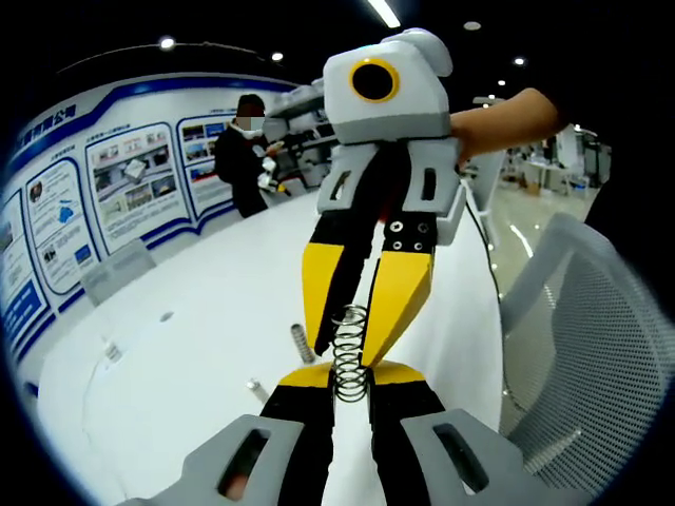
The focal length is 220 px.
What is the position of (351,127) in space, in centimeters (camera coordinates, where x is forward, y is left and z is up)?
(12.4, -0.5, 8.3)

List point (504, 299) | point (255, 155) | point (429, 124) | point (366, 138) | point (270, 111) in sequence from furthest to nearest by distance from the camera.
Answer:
point (270, 111) > point (255, 155) > point (504, 299) > point (366, 138) > point (429, 124)

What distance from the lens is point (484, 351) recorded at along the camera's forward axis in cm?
21.3

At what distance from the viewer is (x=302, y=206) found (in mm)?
1210

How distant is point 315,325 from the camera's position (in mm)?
88

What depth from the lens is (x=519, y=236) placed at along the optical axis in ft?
6.792

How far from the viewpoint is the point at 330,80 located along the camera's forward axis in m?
0.099

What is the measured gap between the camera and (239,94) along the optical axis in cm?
198.8

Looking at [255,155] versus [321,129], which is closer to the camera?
[255,155]

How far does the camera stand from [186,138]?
158.9 centimetres

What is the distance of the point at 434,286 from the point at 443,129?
0.290 metres

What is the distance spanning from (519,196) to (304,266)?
16.922 ft

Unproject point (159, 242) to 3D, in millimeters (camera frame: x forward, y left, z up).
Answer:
(1559, 1716, 142)

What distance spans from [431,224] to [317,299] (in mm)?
58

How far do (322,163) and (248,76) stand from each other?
65.40 inches

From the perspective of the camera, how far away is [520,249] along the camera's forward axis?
1.839 m

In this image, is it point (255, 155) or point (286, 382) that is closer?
point (286, 382)
